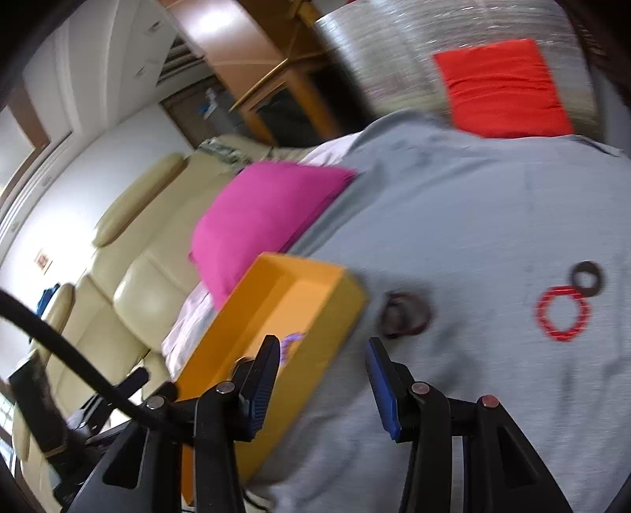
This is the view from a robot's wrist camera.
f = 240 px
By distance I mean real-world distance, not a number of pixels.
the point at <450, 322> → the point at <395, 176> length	14.6 in
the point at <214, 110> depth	126.0 in
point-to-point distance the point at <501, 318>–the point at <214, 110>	184.2 in
